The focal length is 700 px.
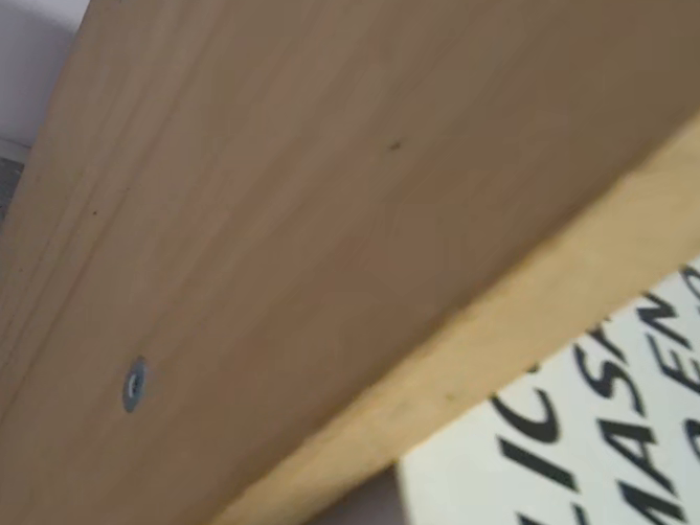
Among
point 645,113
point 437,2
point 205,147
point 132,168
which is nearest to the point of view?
point 645,113

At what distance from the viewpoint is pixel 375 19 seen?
0.099 meters

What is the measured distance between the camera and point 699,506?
128 millimetres

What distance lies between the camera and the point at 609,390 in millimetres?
133

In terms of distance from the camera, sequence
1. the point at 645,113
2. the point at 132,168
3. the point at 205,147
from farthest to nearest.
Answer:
the point at 132,168
the point at 205,147
the point at 645,113

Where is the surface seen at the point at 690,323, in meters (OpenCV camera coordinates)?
(0.067, 0.014, 0.172)

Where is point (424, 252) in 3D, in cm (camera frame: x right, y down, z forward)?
(0.7, 0.0, 7.9)

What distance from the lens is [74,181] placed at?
206 millimetres

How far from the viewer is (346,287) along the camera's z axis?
0.288ft

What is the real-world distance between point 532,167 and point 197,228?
0.224ft

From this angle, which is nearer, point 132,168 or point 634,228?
point 634,228

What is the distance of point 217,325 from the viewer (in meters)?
0.111

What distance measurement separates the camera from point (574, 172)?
68 mm

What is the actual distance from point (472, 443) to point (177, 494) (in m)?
0.044

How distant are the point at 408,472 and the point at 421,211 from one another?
3.0cm

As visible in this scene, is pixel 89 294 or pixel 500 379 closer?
pixel 500 379

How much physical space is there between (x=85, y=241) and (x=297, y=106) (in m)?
0.098

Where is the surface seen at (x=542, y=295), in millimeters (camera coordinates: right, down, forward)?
(17, 3, 73)

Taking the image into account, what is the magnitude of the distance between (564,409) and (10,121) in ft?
1.427

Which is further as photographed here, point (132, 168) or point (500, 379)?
point (132, 168)

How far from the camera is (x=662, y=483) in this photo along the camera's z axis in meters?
0.125

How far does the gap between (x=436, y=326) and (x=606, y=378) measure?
0.070 meters

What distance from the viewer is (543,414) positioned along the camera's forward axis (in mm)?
117
